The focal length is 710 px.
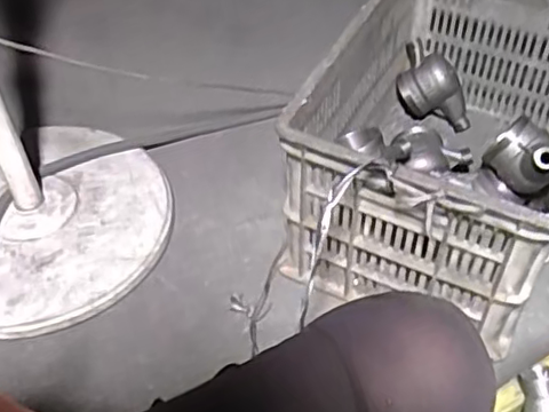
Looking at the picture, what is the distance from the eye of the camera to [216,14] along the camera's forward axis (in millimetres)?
1483

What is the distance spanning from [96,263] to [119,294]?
53mm

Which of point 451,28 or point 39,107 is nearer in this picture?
point 451,28

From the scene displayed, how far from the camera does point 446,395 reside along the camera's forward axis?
377mm

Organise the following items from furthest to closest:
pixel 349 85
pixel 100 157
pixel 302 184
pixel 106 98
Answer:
pixel 106 98, pixel 100 157, pixel 349 85, pixel 302 184

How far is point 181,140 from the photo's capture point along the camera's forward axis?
113.4cm

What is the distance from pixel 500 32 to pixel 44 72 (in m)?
0.737

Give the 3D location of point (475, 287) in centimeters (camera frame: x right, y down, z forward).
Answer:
(22.5, 9.2, 79.3)

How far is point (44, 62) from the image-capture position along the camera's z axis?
118.0 centimetres

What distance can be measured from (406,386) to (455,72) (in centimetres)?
81.7

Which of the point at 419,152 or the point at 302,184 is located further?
the point at 419,152

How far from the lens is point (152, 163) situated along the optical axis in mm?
1068

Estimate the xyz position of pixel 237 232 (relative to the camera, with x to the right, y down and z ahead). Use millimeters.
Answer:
(-53, 39, 1013)

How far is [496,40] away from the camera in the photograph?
1041 mm

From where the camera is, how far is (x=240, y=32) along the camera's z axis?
149.7cm

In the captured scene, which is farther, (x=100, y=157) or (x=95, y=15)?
(x=95, y=15)

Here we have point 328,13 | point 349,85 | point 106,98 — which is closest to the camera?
point 349,85

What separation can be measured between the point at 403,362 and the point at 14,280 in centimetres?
68.4

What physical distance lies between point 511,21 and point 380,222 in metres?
0.411

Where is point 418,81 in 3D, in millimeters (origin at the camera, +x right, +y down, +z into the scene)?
(218, -188, 1075)

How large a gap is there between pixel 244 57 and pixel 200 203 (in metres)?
0.549

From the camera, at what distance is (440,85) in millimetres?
1059

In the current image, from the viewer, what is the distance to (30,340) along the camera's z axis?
883 millimetres
